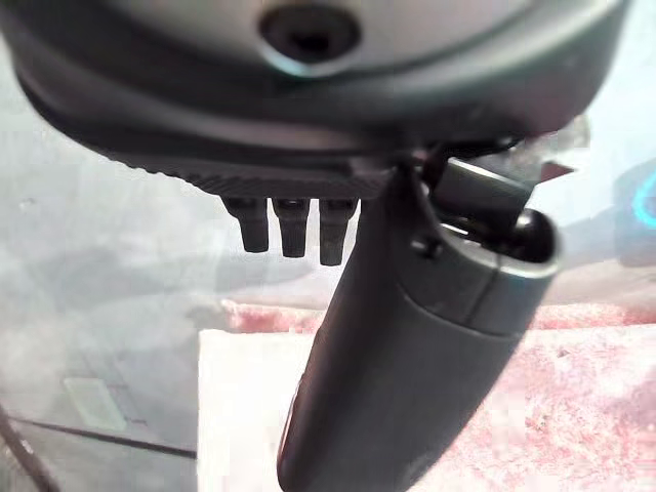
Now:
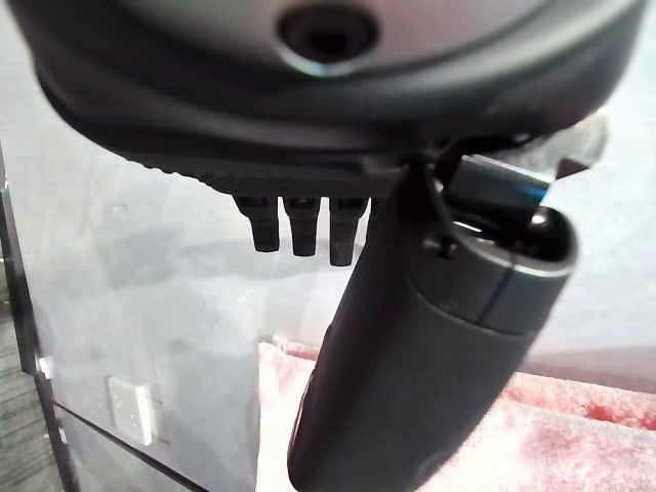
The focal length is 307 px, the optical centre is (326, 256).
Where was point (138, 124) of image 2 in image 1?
on the gripper
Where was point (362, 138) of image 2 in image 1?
on the gripper
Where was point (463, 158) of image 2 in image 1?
on the gripper
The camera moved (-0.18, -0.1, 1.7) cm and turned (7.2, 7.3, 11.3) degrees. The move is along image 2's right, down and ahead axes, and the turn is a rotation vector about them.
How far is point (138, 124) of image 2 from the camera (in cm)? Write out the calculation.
Same point in image 1: it moves with the camera, so can't triangulate
Depth ≈ 4.7 cm
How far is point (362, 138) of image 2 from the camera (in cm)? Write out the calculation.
Same point in image 1: it moves with the camera, so can't triangulate
Depth ≈ 5.1 cm
